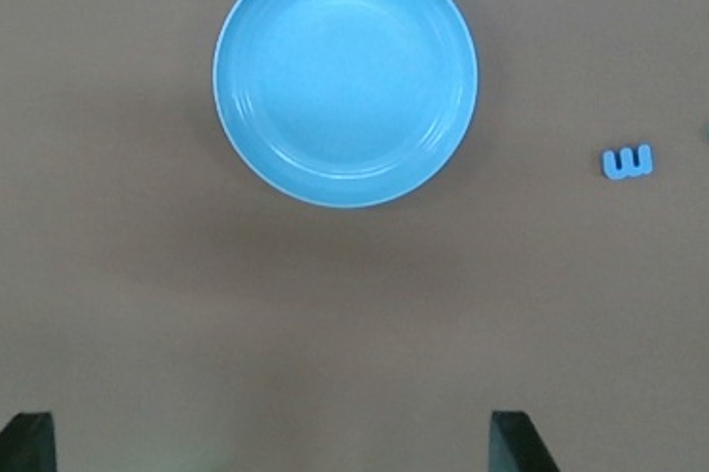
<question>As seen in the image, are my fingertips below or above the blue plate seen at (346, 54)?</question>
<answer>Below</answer>
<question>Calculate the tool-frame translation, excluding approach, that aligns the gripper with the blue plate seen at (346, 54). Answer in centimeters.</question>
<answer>Right by 2.9 centimeters; up by 9.9 centimeters</answer>
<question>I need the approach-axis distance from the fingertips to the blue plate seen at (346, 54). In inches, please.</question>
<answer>16.3 inches</answer>
